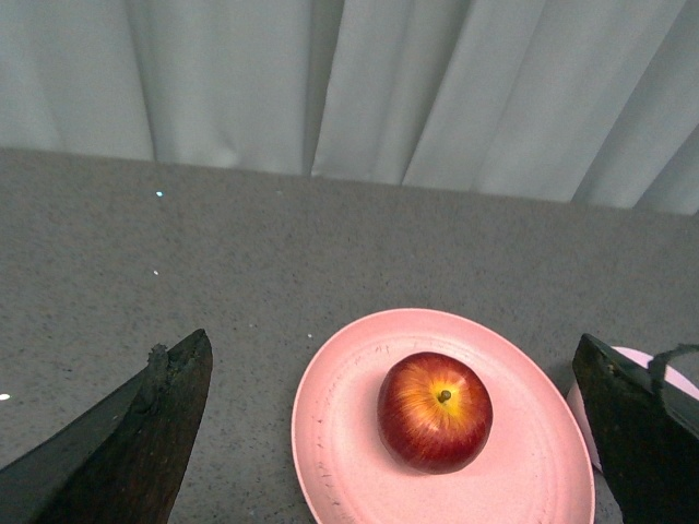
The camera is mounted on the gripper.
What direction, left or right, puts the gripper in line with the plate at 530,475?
right

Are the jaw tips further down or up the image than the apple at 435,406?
up

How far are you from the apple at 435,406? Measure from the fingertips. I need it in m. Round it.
0.20 metres

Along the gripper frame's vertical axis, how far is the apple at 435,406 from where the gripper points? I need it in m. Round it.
down by 0.15 metres

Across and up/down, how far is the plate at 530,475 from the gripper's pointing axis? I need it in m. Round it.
right by 0.13 metres, then down by 0.24 metres

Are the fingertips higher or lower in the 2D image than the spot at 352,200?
lower

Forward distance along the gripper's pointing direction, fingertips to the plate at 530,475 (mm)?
129 millimetres

